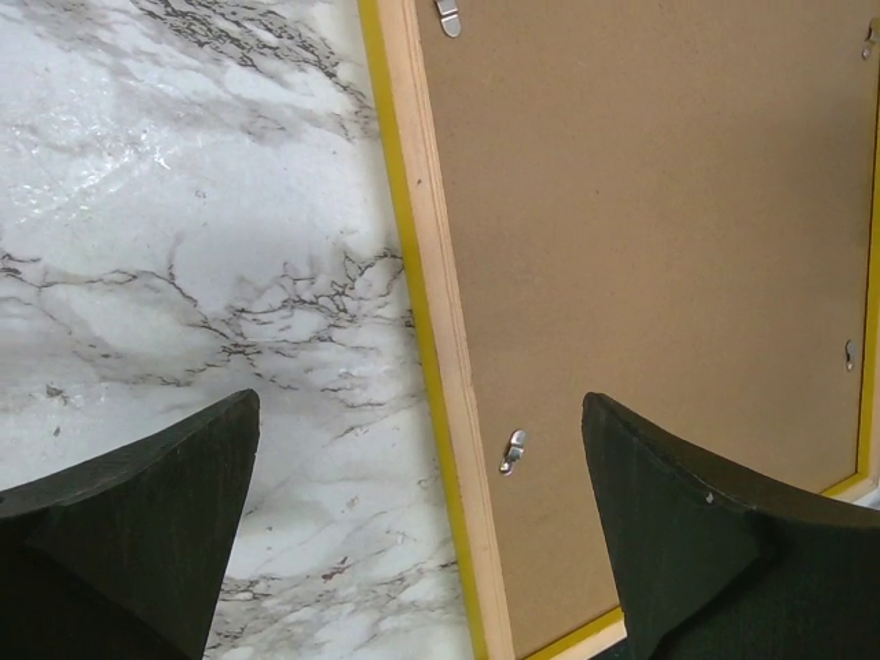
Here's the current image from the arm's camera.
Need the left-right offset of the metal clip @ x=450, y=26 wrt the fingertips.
9 mm right
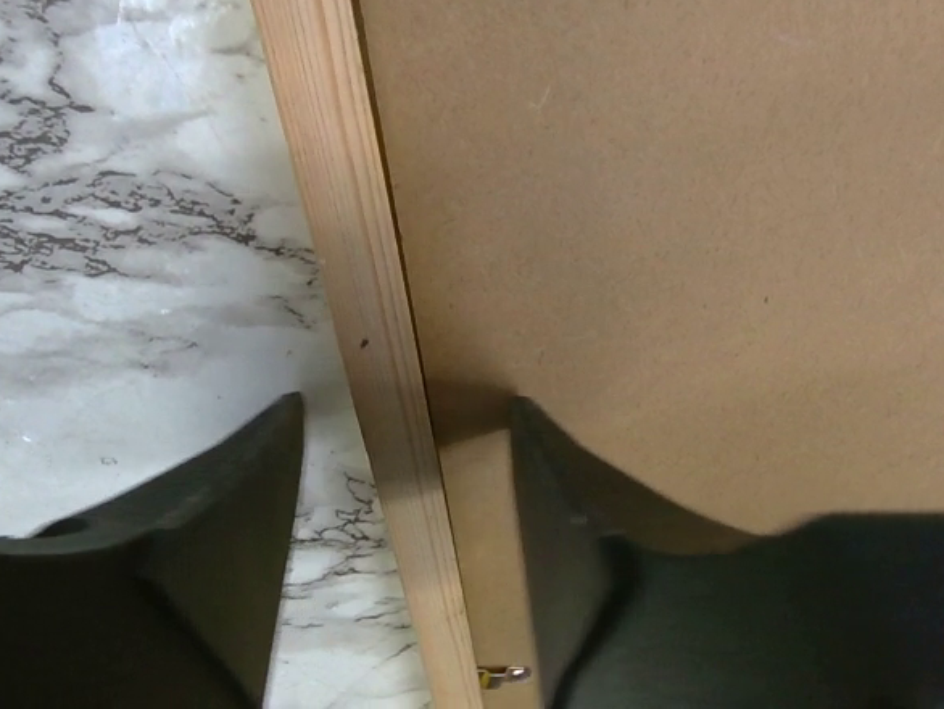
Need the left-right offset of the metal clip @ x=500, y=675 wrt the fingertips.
28 mm right
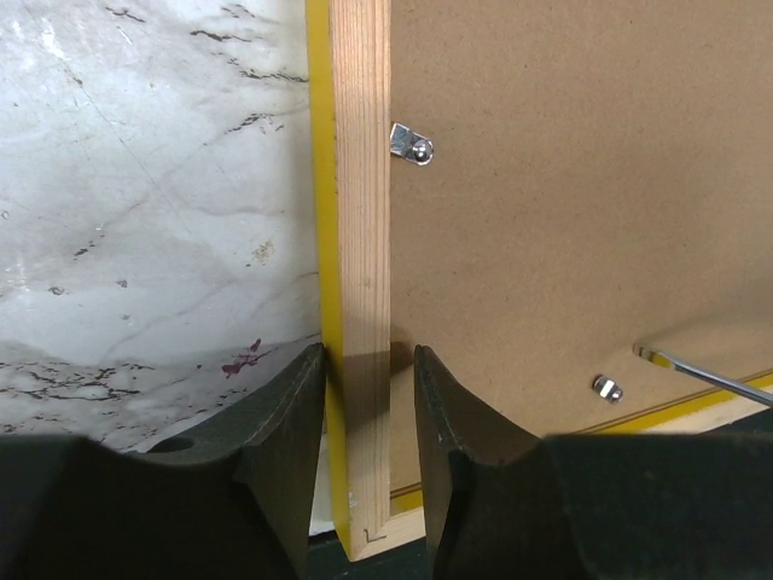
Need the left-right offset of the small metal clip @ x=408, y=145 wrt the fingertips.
12 mm right
